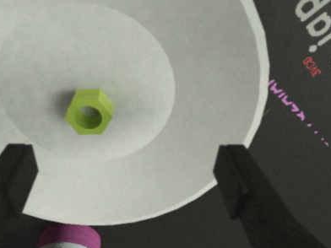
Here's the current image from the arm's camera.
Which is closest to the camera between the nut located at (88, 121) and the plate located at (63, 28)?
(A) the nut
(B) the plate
B
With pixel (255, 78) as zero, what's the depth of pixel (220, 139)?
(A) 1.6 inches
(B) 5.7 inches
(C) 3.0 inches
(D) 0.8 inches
D
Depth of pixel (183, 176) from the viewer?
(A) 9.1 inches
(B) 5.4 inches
B
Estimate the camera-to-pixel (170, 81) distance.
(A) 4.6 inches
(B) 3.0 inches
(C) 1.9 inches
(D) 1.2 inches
A
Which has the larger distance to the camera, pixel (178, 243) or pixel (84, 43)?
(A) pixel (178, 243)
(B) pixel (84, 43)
A
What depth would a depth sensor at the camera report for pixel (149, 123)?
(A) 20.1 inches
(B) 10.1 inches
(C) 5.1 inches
C
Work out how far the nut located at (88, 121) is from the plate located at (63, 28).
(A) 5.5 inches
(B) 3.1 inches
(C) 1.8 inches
C
